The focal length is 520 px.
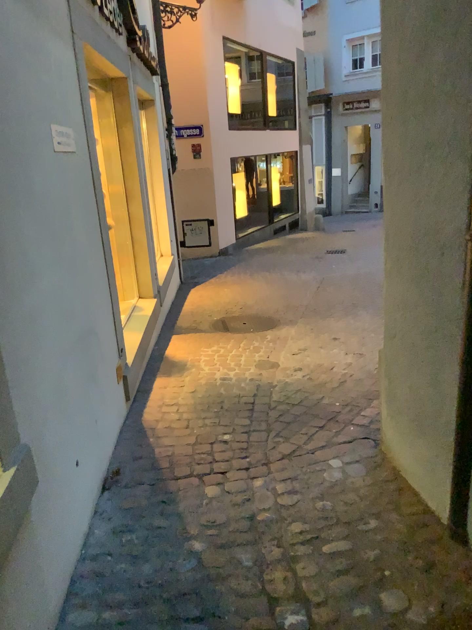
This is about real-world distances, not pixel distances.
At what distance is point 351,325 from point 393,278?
254 cm

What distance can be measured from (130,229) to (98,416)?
2.41 m

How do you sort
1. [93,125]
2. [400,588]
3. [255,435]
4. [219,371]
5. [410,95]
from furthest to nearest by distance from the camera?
[219,371] → [93,125] → [255,435] → [410,95] → [400,588]

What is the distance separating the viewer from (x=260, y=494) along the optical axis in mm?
2340

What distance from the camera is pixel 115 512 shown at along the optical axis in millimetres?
2244

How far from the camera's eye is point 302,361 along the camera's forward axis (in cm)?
397

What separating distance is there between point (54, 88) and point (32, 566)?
71.3 inches

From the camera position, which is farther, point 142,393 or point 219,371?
point 219,371

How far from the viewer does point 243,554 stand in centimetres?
197

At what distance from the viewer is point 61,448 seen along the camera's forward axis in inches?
73.1

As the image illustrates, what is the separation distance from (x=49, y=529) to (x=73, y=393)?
1.94ft

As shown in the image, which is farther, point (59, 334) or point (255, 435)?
point (255, 435)

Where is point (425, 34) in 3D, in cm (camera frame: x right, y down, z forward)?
(64, -92, 175)

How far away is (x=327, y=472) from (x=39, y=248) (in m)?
1.62

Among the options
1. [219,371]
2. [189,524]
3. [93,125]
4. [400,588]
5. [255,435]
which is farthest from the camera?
[219,371]

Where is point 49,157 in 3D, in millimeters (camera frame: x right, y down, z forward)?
(-726, -588, 2037)

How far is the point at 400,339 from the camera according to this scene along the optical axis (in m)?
2.24

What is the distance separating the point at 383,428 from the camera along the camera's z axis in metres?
2.53

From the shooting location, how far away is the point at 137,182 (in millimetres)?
4711

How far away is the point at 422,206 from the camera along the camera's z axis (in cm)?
188

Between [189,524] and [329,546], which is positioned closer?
[329,546]

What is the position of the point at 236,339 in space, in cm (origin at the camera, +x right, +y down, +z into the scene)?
(1, 28, 468)

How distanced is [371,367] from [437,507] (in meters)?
1.66
